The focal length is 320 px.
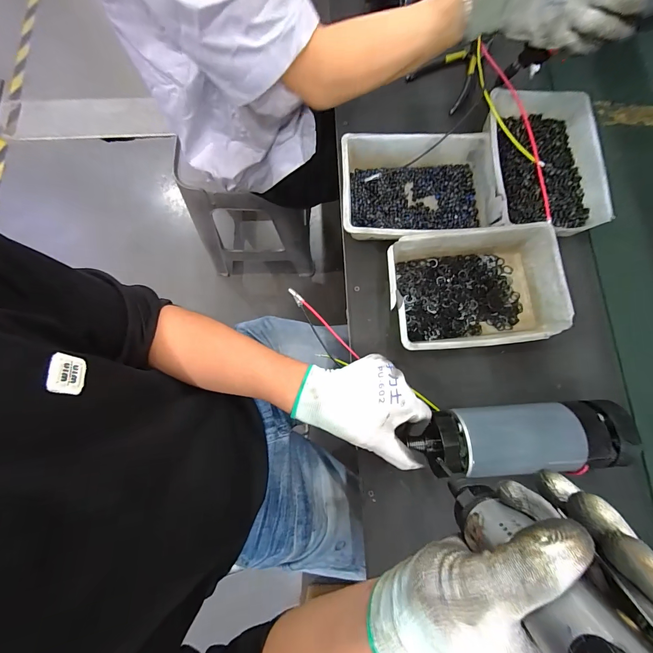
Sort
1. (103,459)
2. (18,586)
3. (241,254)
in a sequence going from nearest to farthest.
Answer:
(18,586)
(103,459)
(241,254)

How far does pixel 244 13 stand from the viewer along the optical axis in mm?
328

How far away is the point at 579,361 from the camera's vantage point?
1.380 ft

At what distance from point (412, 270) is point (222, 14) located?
0.34 m

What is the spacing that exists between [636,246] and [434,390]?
0.54 meters

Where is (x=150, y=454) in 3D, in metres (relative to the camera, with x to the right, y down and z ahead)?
(-0.156, 0.114, 0.282)

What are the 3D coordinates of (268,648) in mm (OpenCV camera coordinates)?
(-48, 266, 262)

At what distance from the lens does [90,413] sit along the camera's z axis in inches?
9.13

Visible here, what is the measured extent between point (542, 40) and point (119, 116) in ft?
5.26

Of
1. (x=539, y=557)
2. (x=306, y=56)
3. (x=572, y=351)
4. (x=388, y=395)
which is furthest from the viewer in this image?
(x=572, y=351)

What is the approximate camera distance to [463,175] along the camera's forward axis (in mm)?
462

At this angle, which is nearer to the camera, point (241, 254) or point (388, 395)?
point (388, 395)

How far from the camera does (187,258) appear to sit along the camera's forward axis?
5.409ft

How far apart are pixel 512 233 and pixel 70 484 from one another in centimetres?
49.5

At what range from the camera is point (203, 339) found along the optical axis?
364 mm

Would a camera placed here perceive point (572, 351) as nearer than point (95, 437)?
No

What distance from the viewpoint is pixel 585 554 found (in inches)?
5.28

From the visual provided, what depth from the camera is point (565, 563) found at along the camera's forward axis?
133 mm

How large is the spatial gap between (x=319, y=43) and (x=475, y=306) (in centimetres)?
36.1

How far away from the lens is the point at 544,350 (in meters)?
0.42

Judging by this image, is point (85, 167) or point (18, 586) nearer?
point (18, 586)

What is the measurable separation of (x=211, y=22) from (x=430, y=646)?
21.25 inches

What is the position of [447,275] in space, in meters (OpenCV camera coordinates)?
(0.163, -0.068, 0.427)
